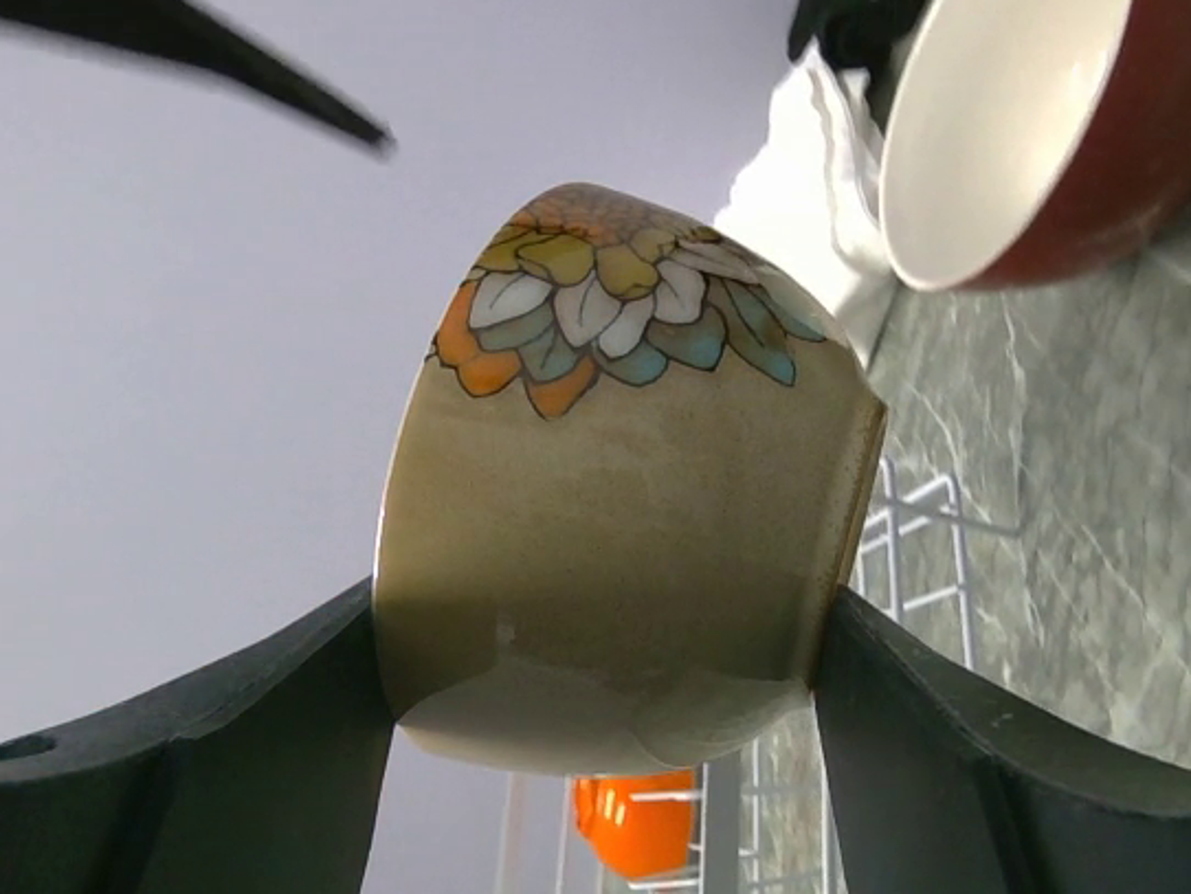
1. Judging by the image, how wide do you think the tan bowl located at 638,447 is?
around 2.7 inches
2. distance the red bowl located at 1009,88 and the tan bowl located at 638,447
around 9.8 inches
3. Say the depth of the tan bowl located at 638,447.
around 4.7 inches
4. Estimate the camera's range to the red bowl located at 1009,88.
around 11.4 inches
